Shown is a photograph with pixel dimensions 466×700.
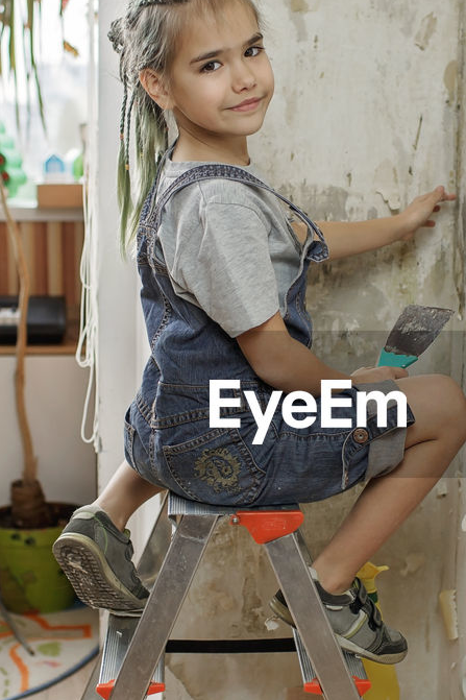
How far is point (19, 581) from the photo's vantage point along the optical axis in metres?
2.77

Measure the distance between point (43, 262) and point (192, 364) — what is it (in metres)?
1.93

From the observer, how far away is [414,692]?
1.86m

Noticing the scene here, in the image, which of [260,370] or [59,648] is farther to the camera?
[59,648]

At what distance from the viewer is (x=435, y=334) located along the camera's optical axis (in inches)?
59.1

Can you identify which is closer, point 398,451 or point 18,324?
point 398,451

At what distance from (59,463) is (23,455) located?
0.10 meters

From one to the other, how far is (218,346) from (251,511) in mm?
208

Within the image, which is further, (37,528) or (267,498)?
(37,528)

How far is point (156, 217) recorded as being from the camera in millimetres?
1390

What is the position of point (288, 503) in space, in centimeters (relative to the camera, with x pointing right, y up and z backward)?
(7, -19, -140)

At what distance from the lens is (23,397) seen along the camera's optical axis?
9.39ft

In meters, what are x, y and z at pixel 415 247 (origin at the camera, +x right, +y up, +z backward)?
(0.29, 0.16, -1.75)

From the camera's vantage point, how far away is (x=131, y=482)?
160 centimetres

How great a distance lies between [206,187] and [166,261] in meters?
0.10

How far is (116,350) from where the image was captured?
6.64 feet

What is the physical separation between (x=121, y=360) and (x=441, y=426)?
31.0 inches

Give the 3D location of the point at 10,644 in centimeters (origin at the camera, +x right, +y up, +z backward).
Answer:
(-52, -69, -262)

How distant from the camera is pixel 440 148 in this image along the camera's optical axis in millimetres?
1727

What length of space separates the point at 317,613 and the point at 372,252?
0.63 m

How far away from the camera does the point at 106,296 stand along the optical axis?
202cm
